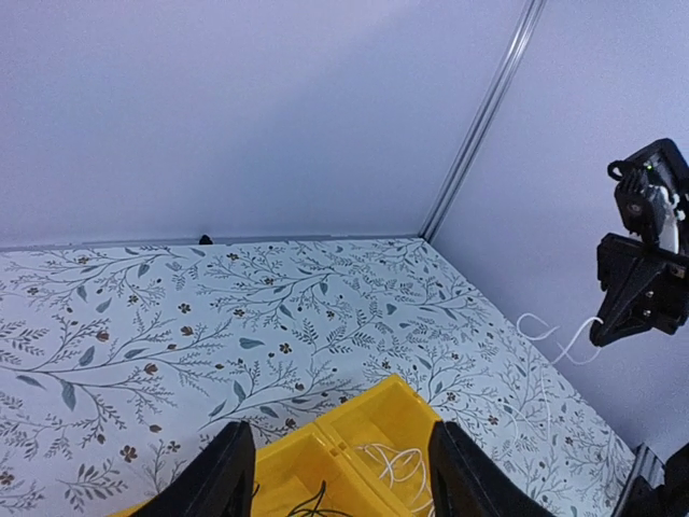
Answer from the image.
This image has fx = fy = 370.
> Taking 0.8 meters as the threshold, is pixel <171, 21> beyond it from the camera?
Nope.
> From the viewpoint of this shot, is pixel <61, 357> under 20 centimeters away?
Nope.
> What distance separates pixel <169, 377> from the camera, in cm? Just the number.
35.7
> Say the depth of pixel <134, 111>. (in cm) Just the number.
41.7
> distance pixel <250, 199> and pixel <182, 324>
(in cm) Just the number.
26.3
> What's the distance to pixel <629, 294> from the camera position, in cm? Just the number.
23.0
